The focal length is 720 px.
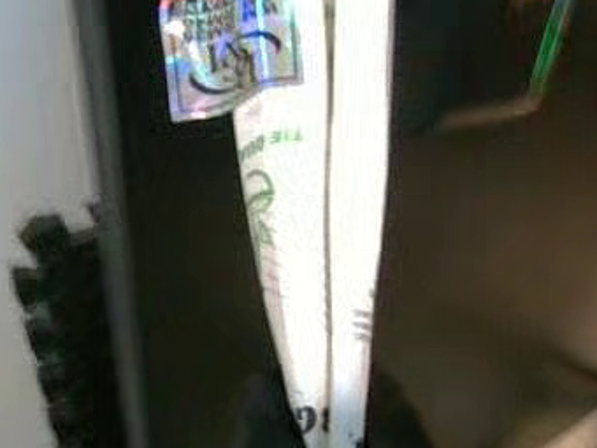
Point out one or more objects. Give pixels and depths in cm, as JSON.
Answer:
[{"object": "wrapper", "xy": [304, 209], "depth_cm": 9.0}]

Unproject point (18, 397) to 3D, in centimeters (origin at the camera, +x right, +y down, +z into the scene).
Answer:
(-24.5, 15.2, 60.4)

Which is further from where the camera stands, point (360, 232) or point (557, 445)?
point (557, 445)

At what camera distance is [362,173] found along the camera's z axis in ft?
0.30

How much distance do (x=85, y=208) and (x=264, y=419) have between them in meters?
0.48

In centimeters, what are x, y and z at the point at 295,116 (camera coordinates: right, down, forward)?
(0.0, -1.4, 9.4)

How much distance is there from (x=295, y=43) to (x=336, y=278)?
0.102 feet

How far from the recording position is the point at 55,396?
57.4 centimetres

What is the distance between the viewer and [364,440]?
8.5cm

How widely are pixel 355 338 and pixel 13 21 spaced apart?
396 mm

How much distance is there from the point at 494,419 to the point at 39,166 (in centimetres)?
62.6

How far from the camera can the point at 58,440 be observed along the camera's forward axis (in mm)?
611

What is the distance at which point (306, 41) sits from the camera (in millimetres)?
95

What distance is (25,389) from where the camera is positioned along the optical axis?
0.60 m

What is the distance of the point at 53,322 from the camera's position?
1.723ft

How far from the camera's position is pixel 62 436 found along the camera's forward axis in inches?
23.91
